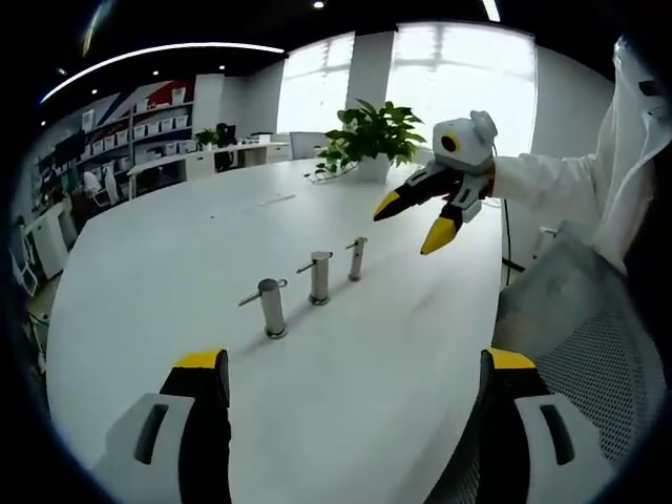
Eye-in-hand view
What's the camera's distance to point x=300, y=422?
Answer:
It's roughly 14.3 centimeters from the lens.
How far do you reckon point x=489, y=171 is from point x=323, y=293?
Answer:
Straight line: 27.0 centimeters.
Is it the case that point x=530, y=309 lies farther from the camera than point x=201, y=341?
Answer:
yes
